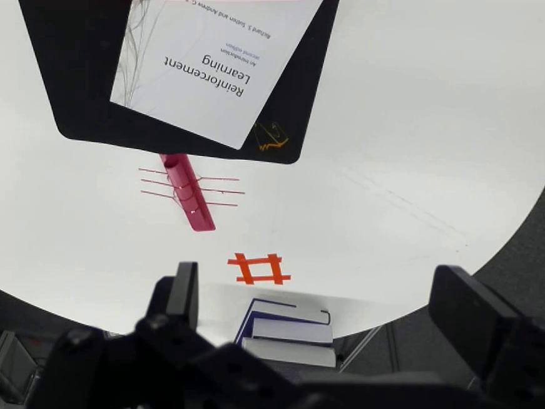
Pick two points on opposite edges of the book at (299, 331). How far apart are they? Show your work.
Actual size ≈ 18.5 cm
Edges: (253, 327), (332, 335)
Apparent size = √((332 − 253)² + (335 − 327)²) = 79 px
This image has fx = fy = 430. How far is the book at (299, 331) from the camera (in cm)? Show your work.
Distance = focal length × actual size ÷ apparent size = 430 × 18.5 ÷ 79 = 100.7 cm
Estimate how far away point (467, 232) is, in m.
0.761
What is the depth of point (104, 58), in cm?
56.4
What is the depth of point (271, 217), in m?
0.781
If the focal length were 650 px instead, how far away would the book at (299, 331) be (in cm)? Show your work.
Distance = focal length × actual size ÷ apparent size = 650 × 18.5 ÷ 79 = 152.2 cm
